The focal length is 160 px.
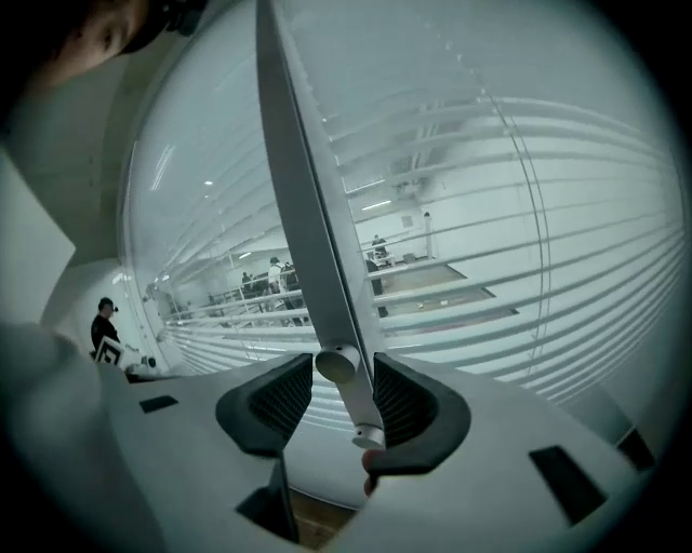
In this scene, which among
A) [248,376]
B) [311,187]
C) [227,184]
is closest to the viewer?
[248,376]

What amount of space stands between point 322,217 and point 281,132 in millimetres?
81

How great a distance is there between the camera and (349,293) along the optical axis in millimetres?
110

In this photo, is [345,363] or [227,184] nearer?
[345,363]

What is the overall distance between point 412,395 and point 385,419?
0.03m

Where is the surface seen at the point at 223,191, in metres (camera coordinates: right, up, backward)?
(-0.144, 0.098, -0.157)

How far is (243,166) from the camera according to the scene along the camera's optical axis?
138 mm

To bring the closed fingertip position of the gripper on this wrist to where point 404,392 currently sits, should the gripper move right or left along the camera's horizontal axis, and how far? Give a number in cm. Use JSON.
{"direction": "right", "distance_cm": 3.7}

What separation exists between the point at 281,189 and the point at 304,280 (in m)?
0.07

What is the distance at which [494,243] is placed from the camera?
0.289 ft

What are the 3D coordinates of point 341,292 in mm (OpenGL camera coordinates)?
(-2, -12, -109)

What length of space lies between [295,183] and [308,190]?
11 mm

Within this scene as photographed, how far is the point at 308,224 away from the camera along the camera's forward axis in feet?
0.30

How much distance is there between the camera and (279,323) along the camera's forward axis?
6.58 inches

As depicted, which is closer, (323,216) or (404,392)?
(404,392)

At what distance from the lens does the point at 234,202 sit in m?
0.15

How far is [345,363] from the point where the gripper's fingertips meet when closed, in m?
0.01

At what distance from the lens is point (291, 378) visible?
7.7cm

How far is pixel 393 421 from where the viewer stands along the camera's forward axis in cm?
7.1

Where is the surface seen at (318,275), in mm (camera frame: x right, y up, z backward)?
(-15, -1, -96)

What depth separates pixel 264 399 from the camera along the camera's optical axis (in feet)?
0.19

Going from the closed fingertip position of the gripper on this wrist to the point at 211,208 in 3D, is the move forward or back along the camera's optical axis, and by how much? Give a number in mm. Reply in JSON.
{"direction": "forward", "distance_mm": 64}

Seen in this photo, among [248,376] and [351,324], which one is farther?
[351,324]

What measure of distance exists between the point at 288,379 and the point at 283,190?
0.379ft

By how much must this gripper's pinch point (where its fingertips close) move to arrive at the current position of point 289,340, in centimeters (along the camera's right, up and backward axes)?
(-5.2, -2.0, -5.9)

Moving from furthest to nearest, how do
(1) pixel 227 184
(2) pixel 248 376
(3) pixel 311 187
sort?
(1) pixel 227 184, (3) pixel 311 187, (2) pixel 248 376

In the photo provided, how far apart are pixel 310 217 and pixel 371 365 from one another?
10.7 centimetres
